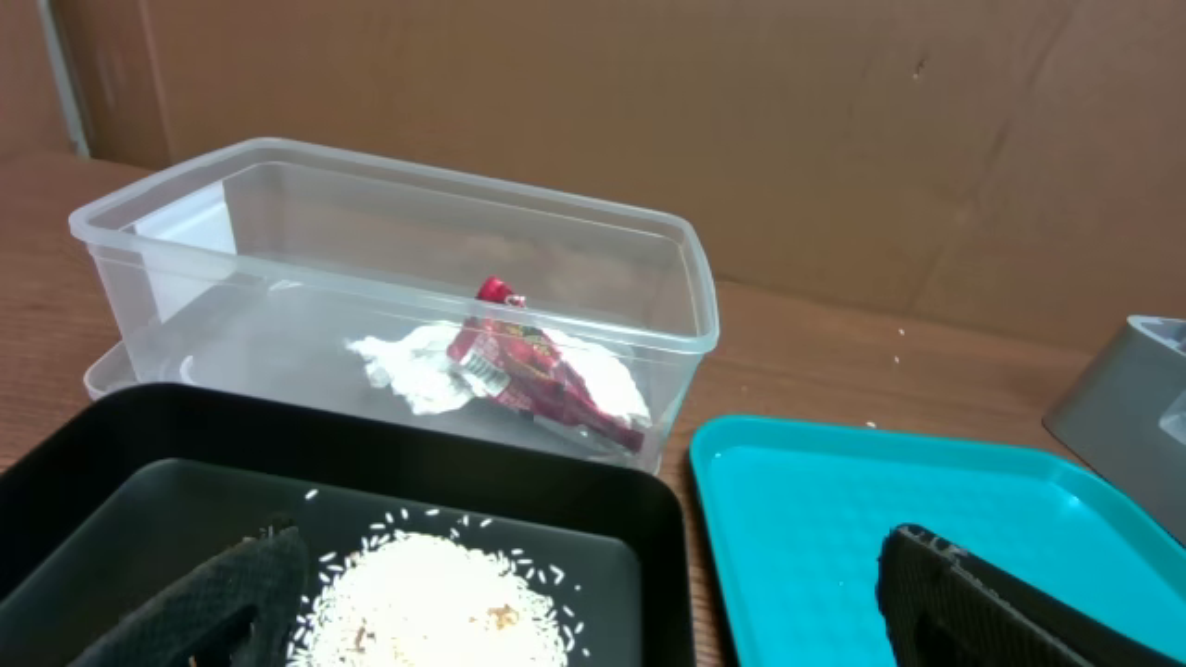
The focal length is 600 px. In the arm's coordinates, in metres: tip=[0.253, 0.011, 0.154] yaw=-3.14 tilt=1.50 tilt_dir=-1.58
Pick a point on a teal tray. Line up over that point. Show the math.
Teal tray: pixel (808, 488)
Going straight down, the gripper lands: below the picture
Gap right in the picture ≈ 0.165 m
Gap up in the picture ≈ 0.205 m
Picture right, in the arm's axes = (cos(yaw), sin(yaw)) = (cos(-3.14), sin(-3.14)) = (-1.000, -0.002)
Picture up, in the arm's axes = (-sin(yaw), cos(yaw)) = (0.002, -1.000)
Move = gap right × picture right + gap up × picture up = 0.165 × (-1.000, -0.002) + 0.205 × (0.002, -1.000) = (-0.165, -0.205) m
New position = tip + move = (0.253, 0.011) + (-0.165, -0.205) = (0.088, -0.194) m
Distance to move = √((-0.165)² + (-0.205)²) = 0.263 m
Lined up before moving (within 0.02 m)? 0.263 ≥ 0.02, so no
